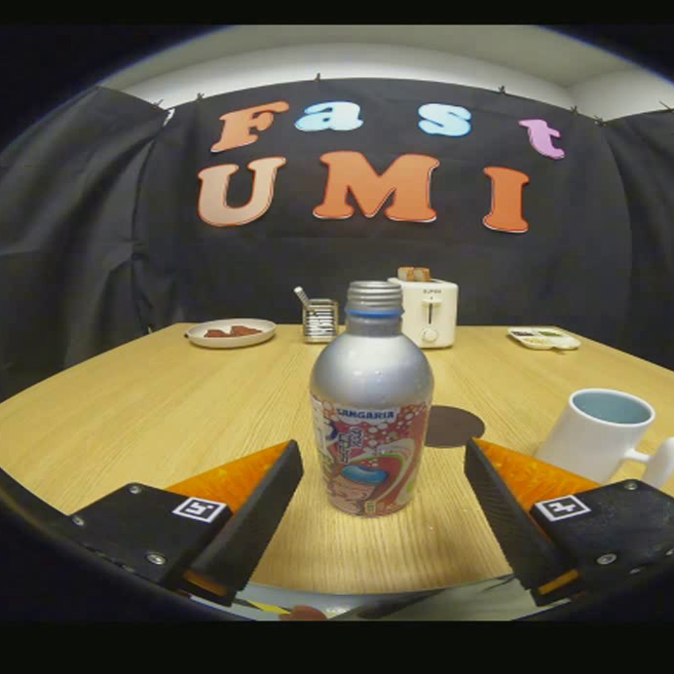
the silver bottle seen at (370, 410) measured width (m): 0.065
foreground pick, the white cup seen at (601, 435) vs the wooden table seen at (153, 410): white cup
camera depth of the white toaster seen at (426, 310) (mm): 619
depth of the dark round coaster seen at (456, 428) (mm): 311
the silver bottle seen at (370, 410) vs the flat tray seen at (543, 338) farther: flat tray
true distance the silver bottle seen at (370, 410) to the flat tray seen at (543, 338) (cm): 66.2
